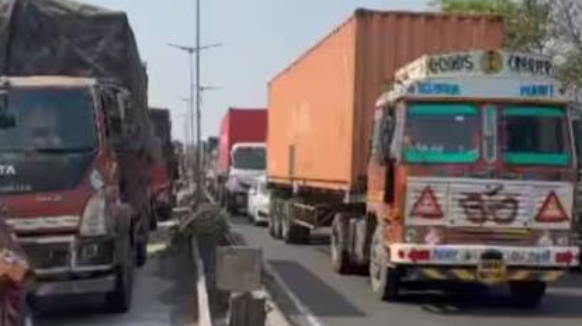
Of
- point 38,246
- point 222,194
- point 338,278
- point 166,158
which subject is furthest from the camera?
point 222,194

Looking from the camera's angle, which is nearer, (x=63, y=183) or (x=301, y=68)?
(x=63, y=183)

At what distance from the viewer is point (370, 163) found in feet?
48.3

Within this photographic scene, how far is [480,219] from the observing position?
1301 centimetres

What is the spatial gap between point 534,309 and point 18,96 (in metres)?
6.42

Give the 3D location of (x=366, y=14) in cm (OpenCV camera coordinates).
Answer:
(104, -206, 1595)

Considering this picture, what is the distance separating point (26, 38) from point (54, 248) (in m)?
4.01

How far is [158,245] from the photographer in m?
21.9

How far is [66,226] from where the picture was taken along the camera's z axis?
11.2 m

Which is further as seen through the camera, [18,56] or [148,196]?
[148,196]

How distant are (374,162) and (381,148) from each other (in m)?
0.58

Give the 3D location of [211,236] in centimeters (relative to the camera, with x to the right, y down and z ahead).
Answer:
(-126, 117, 1800)

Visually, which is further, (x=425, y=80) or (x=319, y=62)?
(x=319, y=62)

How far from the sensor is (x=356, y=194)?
52.9 feet

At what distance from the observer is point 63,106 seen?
37.8 ft

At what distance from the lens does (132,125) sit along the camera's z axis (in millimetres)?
14166

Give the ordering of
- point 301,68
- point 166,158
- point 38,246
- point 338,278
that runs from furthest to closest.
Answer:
1. point 166,158
2. point 301,68
3. point 338,278
4. point 38,246

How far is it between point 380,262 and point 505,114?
7.72 feet

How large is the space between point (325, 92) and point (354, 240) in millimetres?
3281

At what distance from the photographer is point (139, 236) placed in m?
16.1

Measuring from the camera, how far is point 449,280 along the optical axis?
1390cm

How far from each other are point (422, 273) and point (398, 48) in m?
4.11

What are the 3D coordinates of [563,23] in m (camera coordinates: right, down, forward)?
(9.38, -4.82, 39.83)
